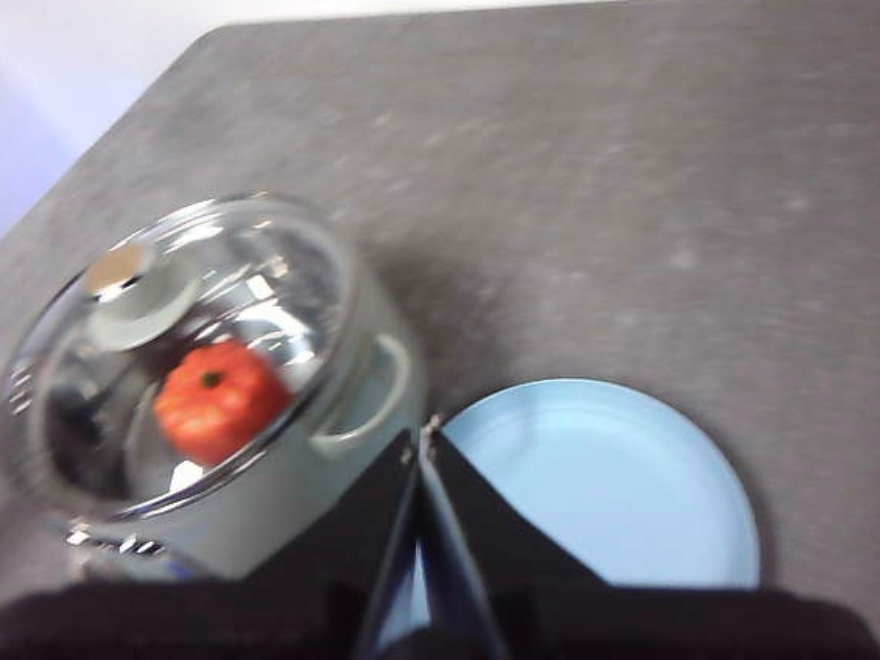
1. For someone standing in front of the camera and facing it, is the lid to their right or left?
right
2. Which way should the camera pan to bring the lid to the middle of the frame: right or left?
left
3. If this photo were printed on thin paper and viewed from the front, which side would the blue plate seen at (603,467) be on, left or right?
right
